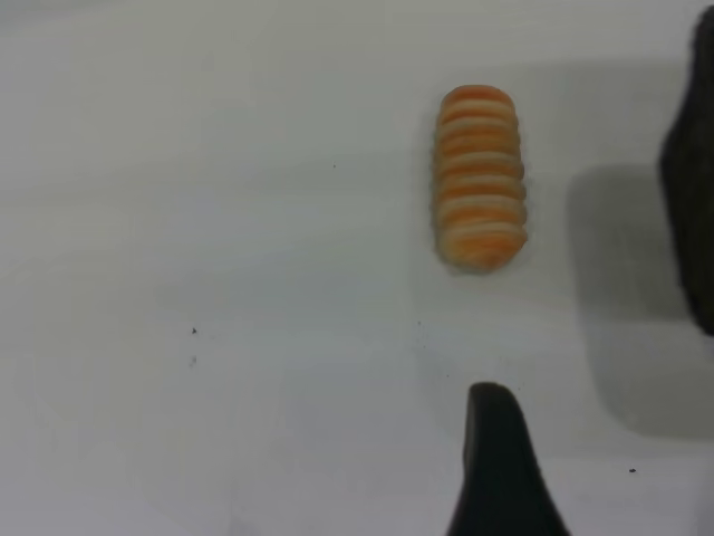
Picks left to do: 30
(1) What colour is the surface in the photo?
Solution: Whitish grey
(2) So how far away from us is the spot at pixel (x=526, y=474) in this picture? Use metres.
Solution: Roughly 0.095m from the viewpoint.
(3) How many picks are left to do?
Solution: There are 30 picks left to do.
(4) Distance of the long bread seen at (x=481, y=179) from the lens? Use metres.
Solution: That's 0.479m.
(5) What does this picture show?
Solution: A ridged, bread-like item lies on a pale surface, with dark gripper parts visible at the edges of the view.
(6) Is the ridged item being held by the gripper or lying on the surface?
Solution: It is lying on the surface and is not being held.
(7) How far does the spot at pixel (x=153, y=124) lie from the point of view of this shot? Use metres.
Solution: The depth is 0.538m.
